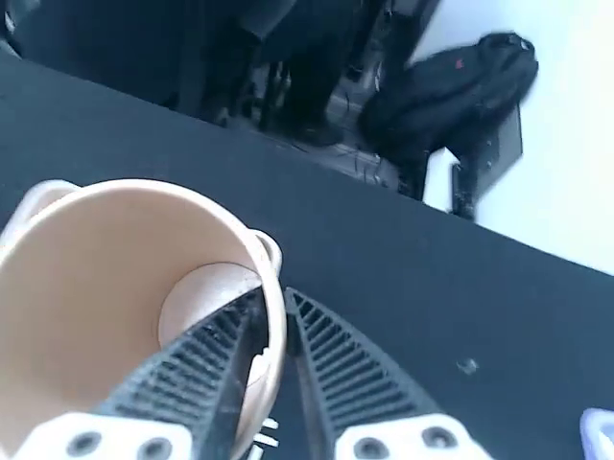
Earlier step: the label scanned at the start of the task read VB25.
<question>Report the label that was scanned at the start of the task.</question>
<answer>The label scanned at the start read VB25.</answer>
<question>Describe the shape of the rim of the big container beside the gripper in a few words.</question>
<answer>Round, like a ring</answer>
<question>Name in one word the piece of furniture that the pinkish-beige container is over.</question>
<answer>Table</answer>
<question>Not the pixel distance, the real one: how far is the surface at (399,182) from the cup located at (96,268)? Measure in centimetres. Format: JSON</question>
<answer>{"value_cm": 131.2}</answer>
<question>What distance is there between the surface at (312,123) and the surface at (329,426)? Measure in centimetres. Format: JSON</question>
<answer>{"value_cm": 135.1}</answer>
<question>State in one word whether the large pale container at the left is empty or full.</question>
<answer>Empty</answer>
